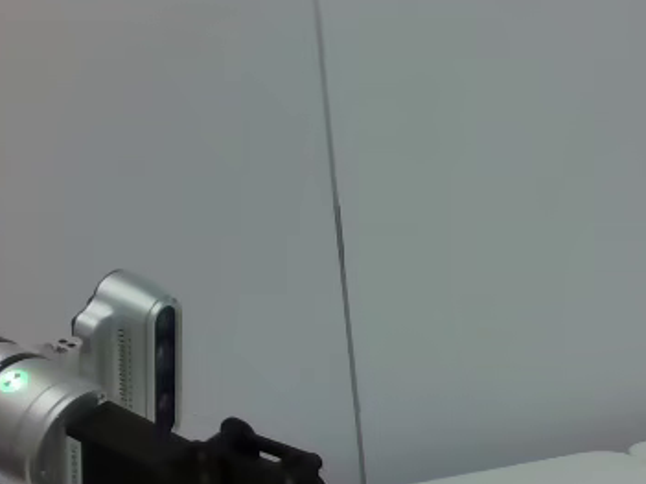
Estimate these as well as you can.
Question: How far away from the viewer does point (427, 63) sit, in cm? Leave out the unit.
Answer: 93.9

Question: Need depth of point (227, 359) from the camera. Use cm. Leave out the unit.
Answer: 91.8

Question: Tell me the distance between the camera and point (369, 131). Use cm. Leave out the unit.
Answer: 93.2

Question: Quick sanity check: point (227, 243) more than 50 centimetres out from the camera? (Y/N)
Answer: Y

Question: What's the z-distance of point (105, 43) from the camera, in cm? Leave out the unit.
Answer: 87.3

Question: Find the depth of point (335, 313). Use cm. Leave out the unit.
Answer: 93.7

